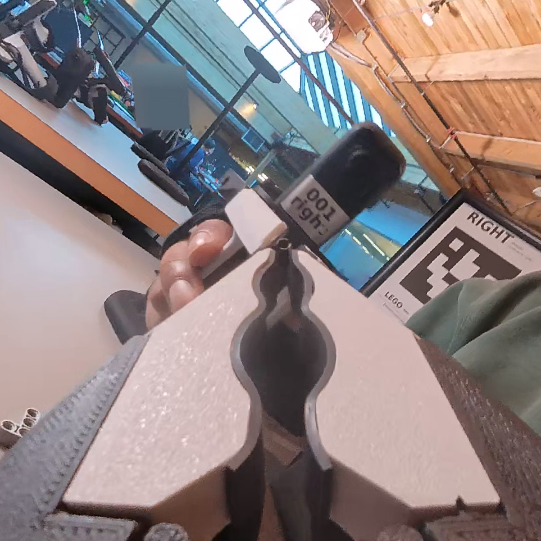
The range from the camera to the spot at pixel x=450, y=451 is 69 millimetres.
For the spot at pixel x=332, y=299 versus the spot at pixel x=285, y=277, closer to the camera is the spot at pixel x=332, y=299.
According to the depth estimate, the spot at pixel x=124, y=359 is 90 millimetres from the camera.
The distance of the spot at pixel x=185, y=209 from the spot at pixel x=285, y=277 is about 913 millimetres.
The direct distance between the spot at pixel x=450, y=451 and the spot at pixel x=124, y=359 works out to 62 millimetres.
